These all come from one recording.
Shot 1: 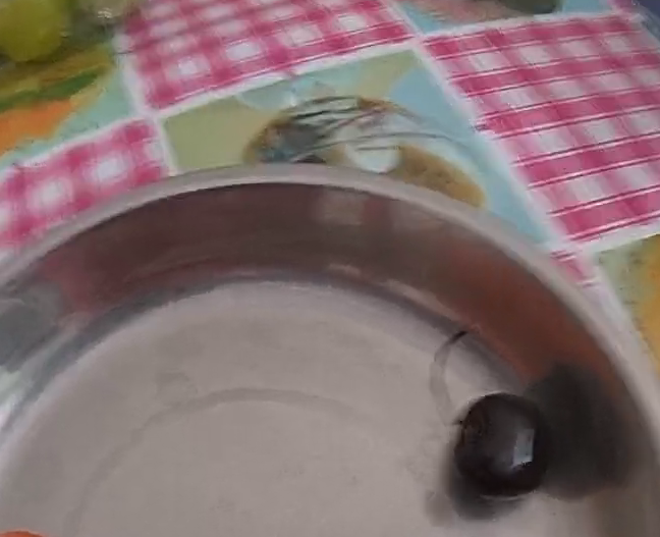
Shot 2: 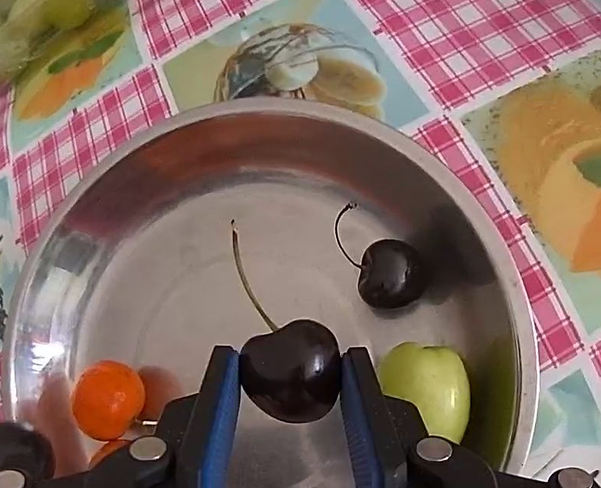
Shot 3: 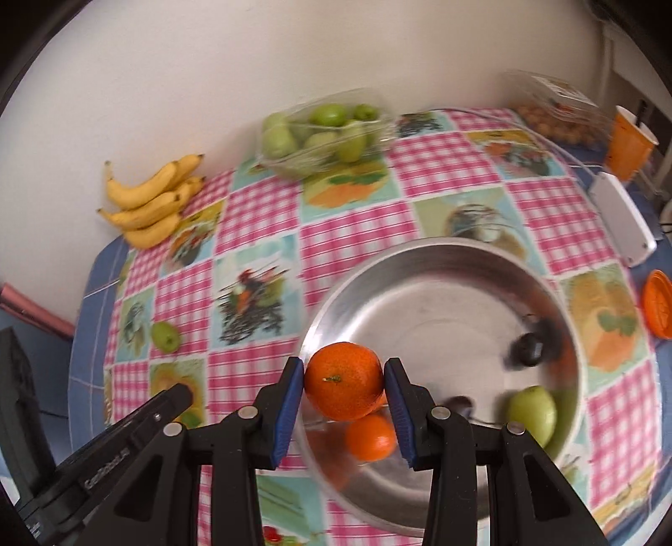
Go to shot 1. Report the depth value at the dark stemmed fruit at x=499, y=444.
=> approximately 150 mm
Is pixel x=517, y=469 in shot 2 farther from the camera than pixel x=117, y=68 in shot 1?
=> no
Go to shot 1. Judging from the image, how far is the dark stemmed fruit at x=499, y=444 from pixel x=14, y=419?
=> approximately 147 mm
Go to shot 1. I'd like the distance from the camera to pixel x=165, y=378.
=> approximately 188 mm
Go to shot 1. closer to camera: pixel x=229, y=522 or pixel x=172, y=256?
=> pixel x=229, y=522
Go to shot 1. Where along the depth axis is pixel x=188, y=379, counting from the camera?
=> approximately 187 mm
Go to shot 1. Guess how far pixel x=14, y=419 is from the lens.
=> approximately 178 mm
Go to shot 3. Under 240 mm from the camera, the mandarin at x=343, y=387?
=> yes
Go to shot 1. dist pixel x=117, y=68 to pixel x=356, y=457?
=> approximately 222 mm
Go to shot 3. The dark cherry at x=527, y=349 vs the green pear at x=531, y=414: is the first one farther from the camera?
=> yes
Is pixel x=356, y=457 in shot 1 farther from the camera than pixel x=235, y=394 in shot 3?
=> no
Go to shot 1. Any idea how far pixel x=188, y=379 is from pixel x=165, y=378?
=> approximately 8 mm
